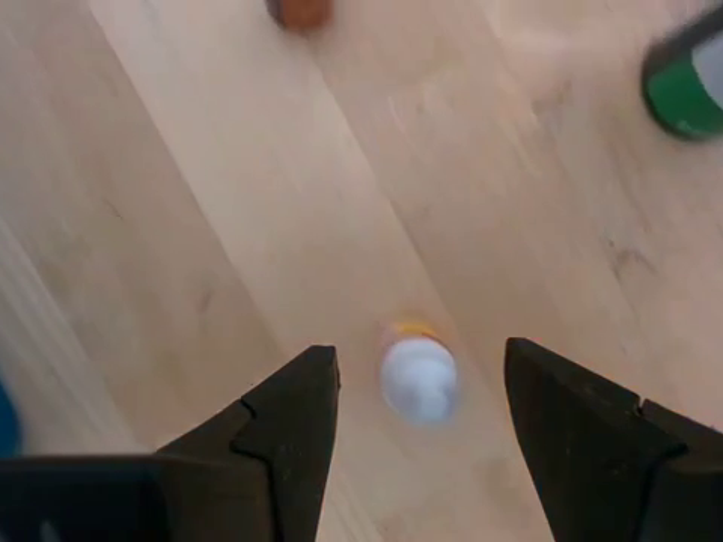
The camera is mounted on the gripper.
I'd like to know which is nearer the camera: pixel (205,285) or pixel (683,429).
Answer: pixel (683,429)
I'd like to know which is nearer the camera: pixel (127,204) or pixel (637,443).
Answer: pixel (637,443)
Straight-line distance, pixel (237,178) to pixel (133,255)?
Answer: 3.6cm
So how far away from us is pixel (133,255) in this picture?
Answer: 13.5cm
